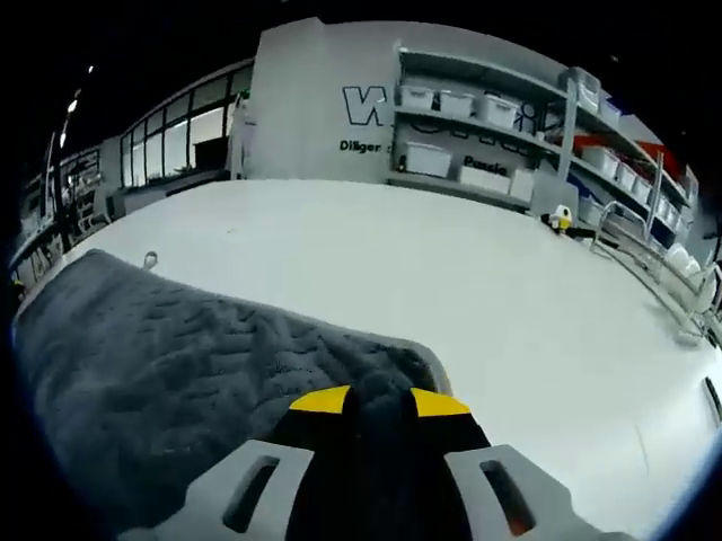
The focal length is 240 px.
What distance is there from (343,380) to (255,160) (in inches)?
114.11

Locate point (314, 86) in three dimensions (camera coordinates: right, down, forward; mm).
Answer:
(-656, -2101, 1859)

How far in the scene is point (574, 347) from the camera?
0.522 feet

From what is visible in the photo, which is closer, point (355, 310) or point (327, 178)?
point (355, 310)

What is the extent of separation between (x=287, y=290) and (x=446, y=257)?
197 mm

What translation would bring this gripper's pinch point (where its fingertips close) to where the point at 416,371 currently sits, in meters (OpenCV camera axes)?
(0.014, -0.002, 0.007)

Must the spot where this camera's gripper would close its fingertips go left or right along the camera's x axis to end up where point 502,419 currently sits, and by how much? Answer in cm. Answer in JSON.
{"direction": "right", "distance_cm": 6.3}

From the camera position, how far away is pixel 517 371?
0.140m

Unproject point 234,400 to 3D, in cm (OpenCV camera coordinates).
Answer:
(-7.6, 6.4, 10.0)

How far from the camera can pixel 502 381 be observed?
0.133 m

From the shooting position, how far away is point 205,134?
2.692 meters

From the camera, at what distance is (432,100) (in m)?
1.511

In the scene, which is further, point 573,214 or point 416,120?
point 416,120

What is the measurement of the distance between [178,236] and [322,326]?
34.0 cm

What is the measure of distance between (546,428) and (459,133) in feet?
8.371

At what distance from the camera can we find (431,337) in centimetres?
16.8

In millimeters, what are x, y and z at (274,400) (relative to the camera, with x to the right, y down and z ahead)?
(-52, 62, 105)

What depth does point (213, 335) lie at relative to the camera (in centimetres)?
13.8

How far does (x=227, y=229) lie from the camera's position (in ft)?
1.068

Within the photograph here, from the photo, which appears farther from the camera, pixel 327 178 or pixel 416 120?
pixel 327 178

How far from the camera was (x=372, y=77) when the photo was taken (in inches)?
70.52

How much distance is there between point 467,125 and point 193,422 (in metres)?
2.644

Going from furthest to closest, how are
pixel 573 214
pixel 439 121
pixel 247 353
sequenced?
pixel 439 121 > pixel 573 214 > pixel 247 353

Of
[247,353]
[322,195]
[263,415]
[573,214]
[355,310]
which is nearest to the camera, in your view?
[263,415]

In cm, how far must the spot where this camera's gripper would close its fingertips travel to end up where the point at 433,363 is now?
2.6

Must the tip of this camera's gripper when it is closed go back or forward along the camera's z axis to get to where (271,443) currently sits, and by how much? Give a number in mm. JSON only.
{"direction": "back", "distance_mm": 66}

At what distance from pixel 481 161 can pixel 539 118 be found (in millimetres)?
939
